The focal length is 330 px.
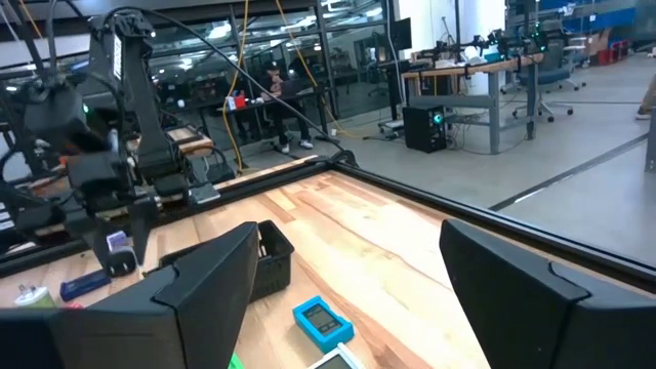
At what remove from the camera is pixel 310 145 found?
4.70 m

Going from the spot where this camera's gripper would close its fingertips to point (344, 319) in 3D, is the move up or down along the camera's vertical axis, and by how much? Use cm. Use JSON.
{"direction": "down", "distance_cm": 11.5}

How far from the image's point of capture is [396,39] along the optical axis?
3880 millimetres

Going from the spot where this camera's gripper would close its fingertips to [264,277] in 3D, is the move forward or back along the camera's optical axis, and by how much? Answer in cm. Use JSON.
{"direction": "forward", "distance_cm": 28.3}

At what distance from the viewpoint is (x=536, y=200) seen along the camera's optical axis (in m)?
2.23

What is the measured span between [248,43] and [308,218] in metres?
4.16

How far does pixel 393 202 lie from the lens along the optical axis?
0.60 metres

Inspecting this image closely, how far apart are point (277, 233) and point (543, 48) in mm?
3724

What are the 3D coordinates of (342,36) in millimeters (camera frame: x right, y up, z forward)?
(227, 1990, 4520)

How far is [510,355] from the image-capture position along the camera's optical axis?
0.245 ft

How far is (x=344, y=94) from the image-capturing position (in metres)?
4.79

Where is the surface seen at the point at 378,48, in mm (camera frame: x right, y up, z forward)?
(736, 1878, 4658)

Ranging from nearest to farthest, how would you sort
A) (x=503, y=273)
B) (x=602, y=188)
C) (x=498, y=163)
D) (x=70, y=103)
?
(x=503, y=273)
(x=70, y=103)
(x=602, y=188)
(x=498, y=163)

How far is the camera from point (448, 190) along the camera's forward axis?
2617 millimetres

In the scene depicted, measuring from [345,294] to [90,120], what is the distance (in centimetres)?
37.3

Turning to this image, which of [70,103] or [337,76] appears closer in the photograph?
[70,103]

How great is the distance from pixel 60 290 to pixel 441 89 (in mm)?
3690

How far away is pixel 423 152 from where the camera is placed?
143.04 inches

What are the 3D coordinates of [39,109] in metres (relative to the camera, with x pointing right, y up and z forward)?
(-0.320, 0.082, 0.369)

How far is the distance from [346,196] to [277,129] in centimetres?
423.3

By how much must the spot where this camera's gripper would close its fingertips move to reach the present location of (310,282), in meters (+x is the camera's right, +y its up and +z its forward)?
(-0.031, -0.107, 0.313)

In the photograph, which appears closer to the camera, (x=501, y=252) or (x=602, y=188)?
(x=501, y=252)

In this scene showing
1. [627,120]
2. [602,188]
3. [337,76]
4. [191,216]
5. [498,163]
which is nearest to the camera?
[191,216]

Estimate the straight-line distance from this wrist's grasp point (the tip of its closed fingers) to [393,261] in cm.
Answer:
34.1

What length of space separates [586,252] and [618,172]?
2736 millimetres

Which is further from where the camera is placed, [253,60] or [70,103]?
[253,60]

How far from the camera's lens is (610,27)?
511.7 cm
